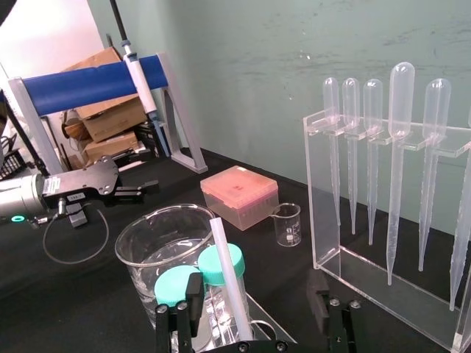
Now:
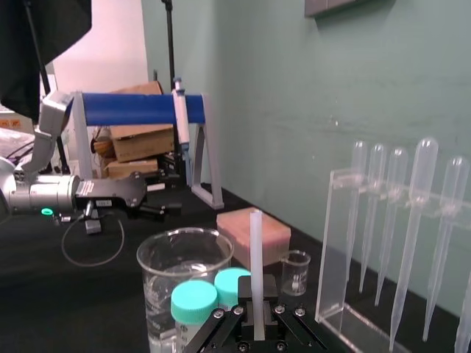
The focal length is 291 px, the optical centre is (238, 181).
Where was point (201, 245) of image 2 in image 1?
[182, 222]
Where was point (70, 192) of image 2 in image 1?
[35, 193]
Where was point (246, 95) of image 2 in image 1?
[208, 44]
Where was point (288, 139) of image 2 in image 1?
[262, 84]
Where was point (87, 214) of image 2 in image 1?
[60, 212]
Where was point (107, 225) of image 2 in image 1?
[91, 215]
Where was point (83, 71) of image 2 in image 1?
[29, 51]
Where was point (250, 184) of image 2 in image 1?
[233, 138]
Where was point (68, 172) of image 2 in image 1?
[42, 166]
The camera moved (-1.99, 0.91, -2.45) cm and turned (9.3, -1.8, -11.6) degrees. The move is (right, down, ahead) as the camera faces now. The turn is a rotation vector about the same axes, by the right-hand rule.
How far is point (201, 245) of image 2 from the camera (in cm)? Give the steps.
In image 1: (182, 222)
Lens distortion: small
Corrected for the turn = (182, 222) rotated by (-9.3, 1.8, 11.6) degrees = (178, 259)
Parallax in x = 178 - 201 = -23 px
Pixels from centre = 178 - 238 = -60 px
Depth = (focal length * move right - pixels from centre * move ahead) / parallax = (291 * (-1.99) - (-60) * (-2.45)) / (-23) = (-579.09 - 147) / (-23) = -726.09 / (-23) = 31.6 cm
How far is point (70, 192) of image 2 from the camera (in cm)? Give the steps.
In image 1: (35, 193)
Lens distortion: small
Corrected for the turn = (35, 193) rotated by (-9.3, 1.8, 11.6) degrees = (44, 200)
Parallax in x = 44 - 70 = -26 px
Pixels from centre = 44 - 238 = -194 px
Depth = (focal length * move right - pixels from centre * move ahead) / parallax = (291 * (-1.99) - (-194) * (-2.45)) / (-26) = (-579.09 - 475.3) / (-26) = -1054.39 / (-26) = 40.6 cm
